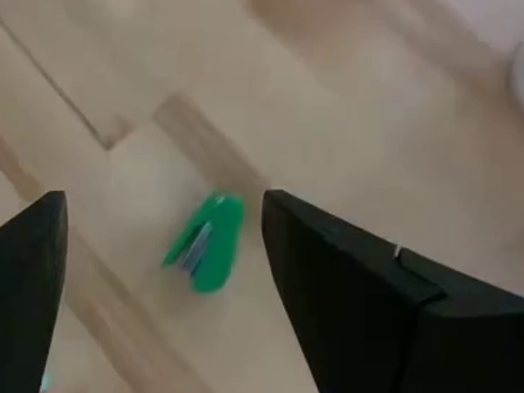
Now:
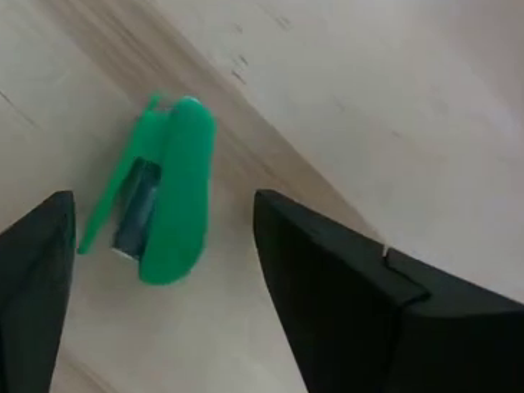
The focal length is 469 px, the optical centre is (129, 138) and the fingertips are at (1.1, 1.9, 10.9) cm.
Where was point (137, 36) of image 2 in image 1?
[218, 156]
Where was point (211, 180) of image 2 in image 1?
[240, 236]
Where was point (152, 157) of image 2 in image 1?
[213, 218]
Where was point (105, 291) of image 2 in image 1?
[175, 296]
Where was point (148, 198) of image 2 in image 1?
[207, 239]
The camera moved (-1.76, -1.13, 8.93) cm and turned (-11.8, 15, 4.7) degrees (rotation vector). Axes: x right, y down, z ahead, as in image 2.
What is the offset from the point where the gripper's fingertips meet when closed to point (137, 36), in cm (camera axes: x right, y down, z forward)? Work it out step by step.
In image 1: (218, 156)
Lens distortion: small
Corrected for the turn = (218, 156) rotated by (11.8, -15, -4.7) degrees = (91, 56)
Parallax in x = 91 - 137 = -46 px
Pixels from centre = 91 - 129 = -38 px
Depth = (focal length × move right - pixels from centre × move ahead) / parallax = (469 × (-1.76) - (-38) × 8.93) / (-46) = (-825.44 - (-339.34)) / (-46) = -486.1 / (-46) = 10.6 cm
Right of the camera = (x - centre x) × depth / focal length = (137 - 129) × 10.6 / 469 = 0.2 cm
Down from the camera = (y - centre y) × depth / focal length = (36 - 138) × 10.6 / 469 = -2.3 cm
Offset = (right, down, depth) - fingertips = (0.2, -2.3, 10.6) - (1.1, 1.9, 10.9) = (-0.9, -4.2, -0.3) cm
Between the fingers? no
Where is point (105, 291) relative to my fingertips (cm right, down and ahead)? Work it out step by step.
In image 1: (175, 296)
Lens distortion: small
Corrected for the turn = (175, 296) rotated by (11.8, -15, -4.7) degrees = (60, 195)
Parallax in y = 195 - 291 = -96 px
Pixels from centre = 195 - 138 = 57 px
Depth = (focal length × move down - pixels from centre × move ahead) / parallax = (469 × (-1.13) - 57 × 8.93) / (-96) = (-529.97 - 509.01) / (-96) = -1038.98 / (-96) = 10.8 cm
Right of the camera = (x - centre x) × depth / focal length = (105 - 129) × 10.8 / 469 = -0.6 cm
Down from the camera = (y - centre y) × depth / focal length = (291 - 138) × 10.8 / 469 = 3.5 cm
Offset = (right, down, depth) - fingertips = (-0.6, 3.5, 10.8) - (1.1, 1.9, 10.9) = (-1.7, 1.6, -0.1) cm
Between the fingers? maybe
